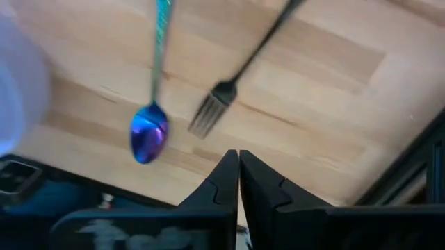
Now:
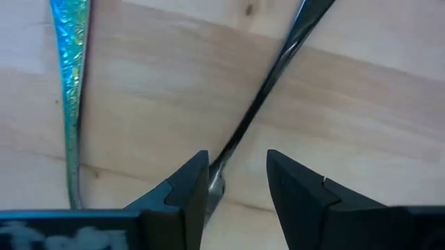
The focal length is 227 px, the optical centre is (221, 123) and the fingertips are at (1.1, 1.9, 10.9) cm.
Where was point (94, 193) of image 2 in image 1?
[165, 91]
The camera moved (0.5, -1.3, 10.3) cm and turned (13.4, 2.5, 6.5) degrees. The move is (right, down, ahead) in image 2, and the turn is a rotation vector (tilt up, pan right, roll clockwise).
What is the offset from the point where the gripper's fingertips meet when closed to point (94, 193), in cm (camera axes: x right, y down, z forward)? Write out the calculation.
Same point in image 1: (165, 91)
Lens distortion: small
Without the rotation = (165, 91) rotated by (-13.4, -2.5, -6.5) degrees = (154, 151)
Disparity in x = 154 - 94 = 60 px
Pixels from centre = 154 - 221 = -67 px
Depth = (focal length · move right - pixels from centre · move ahead) / disparity = (227 · 0.5 - (-67) · 10.3) / 60 = (113.5 - (-690.1)) / 60 = 803.6 / 60 = 13.4 cm
Right of the camera = (x - centre x) · depth / focal length = (94 - 221) · 13.4 / 227 = -7.5 cm
Down from the camera = (y - centre y) · depth / focal length = (193 - 123) · 13.4 / 227 = 4.1 cm
From the fingertips = (right, down, depth) - fingertips = (-7.5, 4.1, 13.4) - (1.1, 1.9, 10.9) = (-8.6, 2.2, 2.5) cm
Is that point where the fingertips would close? no
